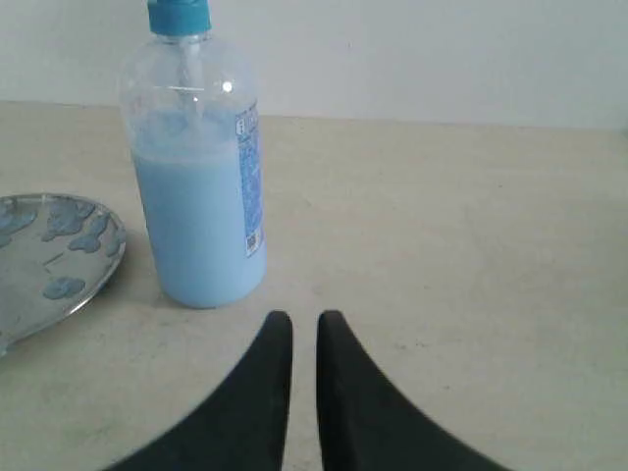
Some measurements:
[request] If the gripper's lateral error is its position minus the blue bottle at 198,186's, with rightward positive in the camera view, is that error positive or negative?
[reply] Positive
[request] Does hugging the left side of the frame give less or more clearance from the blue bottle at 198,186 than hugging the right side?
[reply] Less
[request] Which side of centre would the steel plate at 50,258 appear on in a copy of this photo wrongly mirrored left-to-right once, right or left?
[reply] Right
